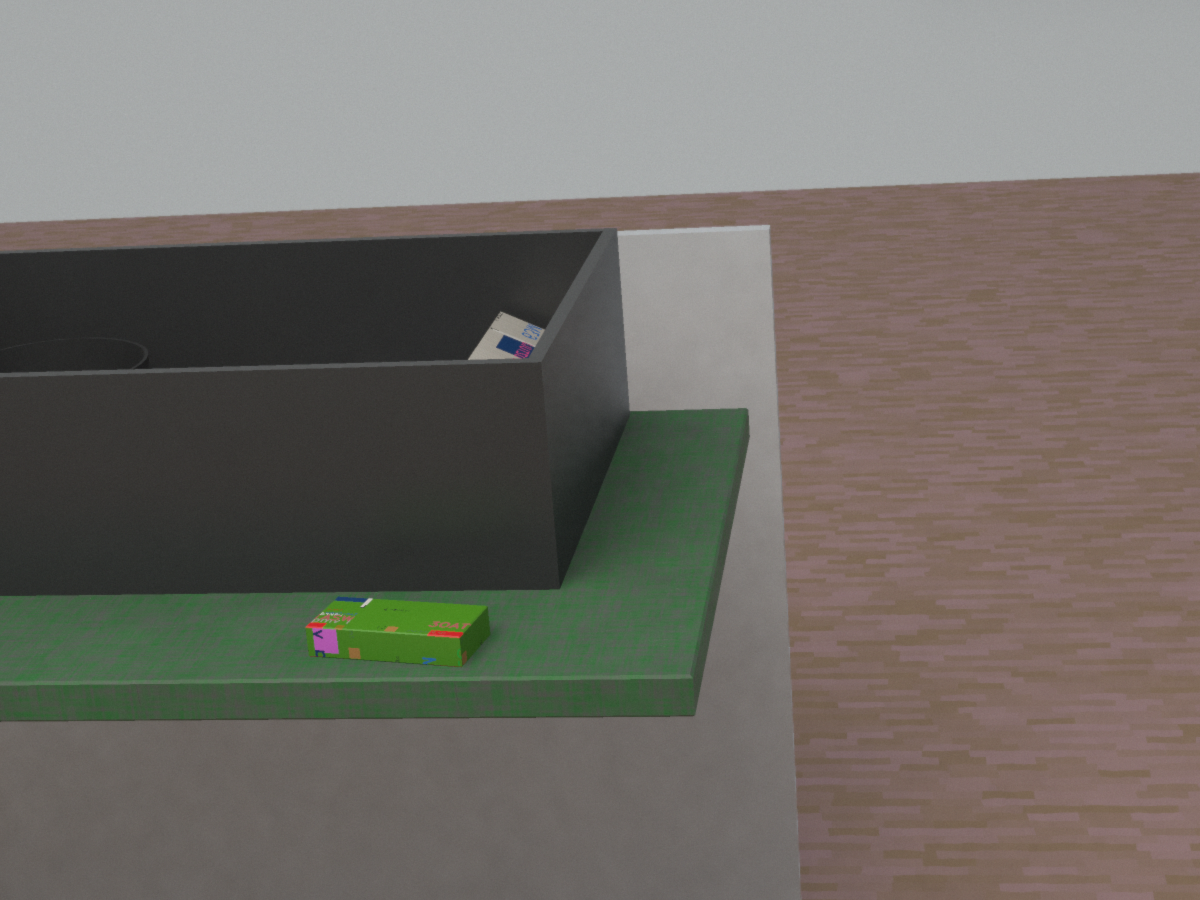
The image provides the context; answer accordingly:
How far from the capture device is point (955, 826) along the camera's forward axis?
8.708 ft

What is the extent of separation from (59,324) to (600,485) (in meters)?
0.552

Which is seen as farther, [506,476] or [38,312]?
[38,312]

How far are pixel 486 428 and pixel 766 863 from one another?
976 mm

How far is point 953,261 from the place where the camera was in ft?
17.235

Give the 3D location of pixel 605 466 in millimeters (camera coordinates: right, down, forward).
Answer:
(4, 14, 1785)

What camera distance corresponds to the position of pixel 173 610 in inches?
61.96

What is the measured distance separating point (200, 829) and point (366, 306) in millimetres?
781

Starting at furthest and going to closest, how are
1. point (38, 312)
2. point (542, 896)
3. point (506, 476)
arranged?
1. point (542, 896)
2. point (38, 312)
3. point (506, 476)

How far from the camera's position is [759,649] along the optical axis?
226.6 cm

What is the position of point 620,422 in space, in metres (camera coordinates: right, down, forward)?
(0.018, -0.024, 1.874)

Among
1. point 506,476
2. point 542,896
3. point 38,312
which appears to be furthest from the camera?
point 542,896

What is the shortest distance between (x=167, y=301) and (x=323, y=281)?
0.146m

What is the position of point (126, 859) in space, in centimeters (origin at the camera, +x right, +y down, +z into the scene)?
(-53.2, 46.0, 244.9)

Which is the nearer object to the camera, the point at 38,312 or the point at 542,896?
the point at 38,312

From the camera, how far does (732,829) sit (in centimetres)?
233.9

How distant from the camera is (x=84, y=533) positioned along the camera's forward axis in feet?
5.242

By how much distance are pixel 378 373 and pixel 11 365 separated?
54.2cm

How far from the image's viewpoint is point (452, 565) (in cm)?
156.5

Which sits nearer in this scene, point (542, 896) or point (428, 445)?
point (428, 445)

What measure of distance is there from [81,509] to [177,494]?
2.96 inches

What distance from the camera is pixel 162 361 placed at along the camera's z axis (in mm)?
1967

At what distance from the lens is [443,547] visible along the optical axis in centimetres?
156.1
